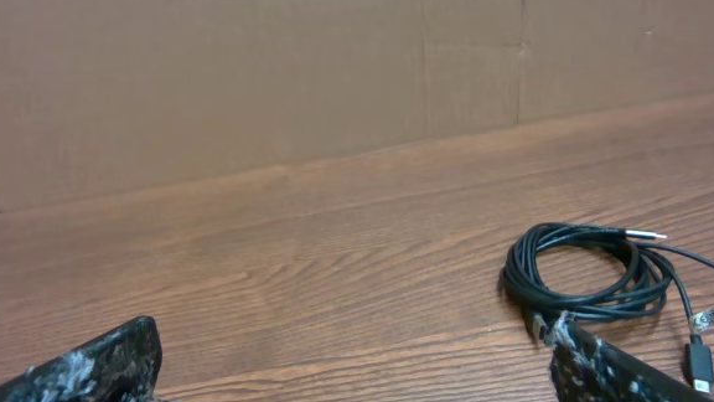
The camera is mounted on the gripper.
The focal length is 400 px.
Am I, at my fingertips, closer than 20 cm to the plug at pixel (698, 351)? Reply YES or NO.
NO
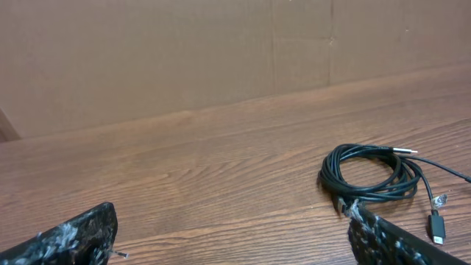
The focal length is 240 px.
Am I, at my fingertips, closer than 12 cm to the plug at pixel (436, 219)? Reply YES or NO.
NO
